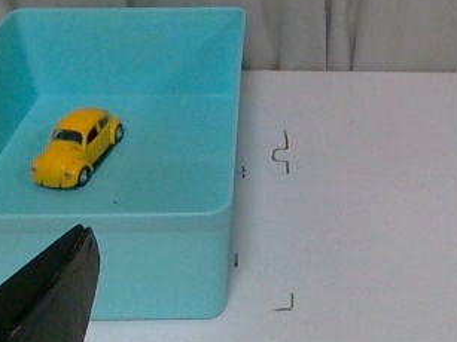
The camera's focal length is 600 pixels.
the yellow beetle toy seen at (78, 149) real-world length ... 8.3 centimetres
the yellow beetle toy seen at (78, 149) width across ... 4.5 centimetres
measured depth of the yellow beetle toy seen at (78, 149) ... 49.9 centimetres
